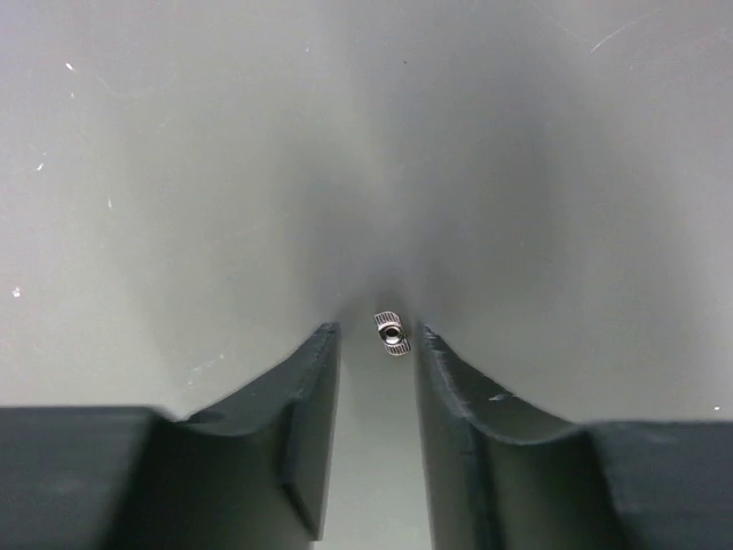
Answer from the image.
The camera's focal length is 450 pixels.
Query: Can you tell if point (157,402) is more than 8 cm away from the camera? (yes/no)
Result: Yes.
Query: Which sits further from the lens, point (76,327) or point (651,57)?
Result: Point (76,327) is the farther one.
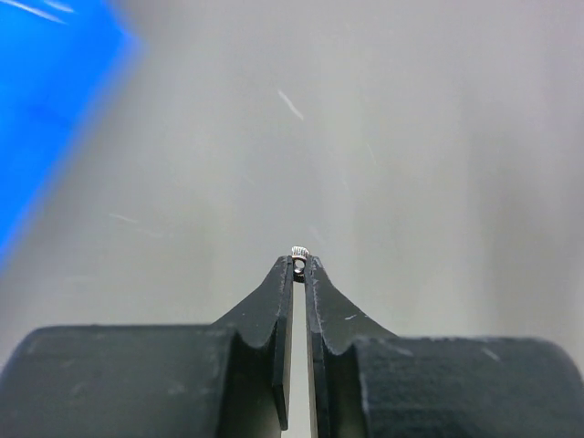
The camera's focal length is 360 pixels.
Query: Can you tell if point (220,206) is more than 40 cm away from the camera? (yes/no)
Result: No.
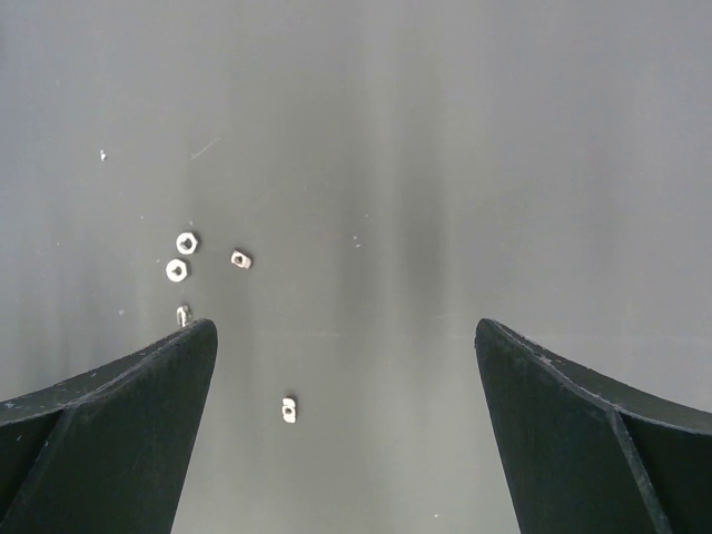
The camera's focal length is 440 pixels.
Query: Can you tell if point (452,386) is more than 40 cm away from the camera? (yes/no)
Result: No.
